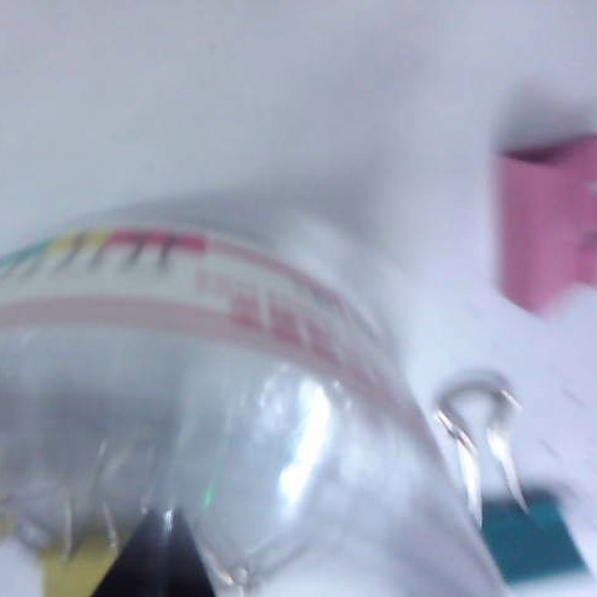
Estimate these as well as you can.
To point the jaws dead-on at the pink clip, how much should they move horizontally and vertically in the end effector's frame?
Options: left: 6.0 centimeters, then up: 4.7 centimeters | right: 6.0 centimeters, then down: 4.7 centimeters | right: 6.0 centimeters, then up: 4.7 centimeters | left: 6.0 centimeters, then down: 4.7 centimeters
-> right: 6.0 centimeters, then up: 4.7 centimeters
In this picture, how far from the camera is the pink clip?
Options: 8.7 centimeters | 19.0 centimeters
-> 8.7 centimeters
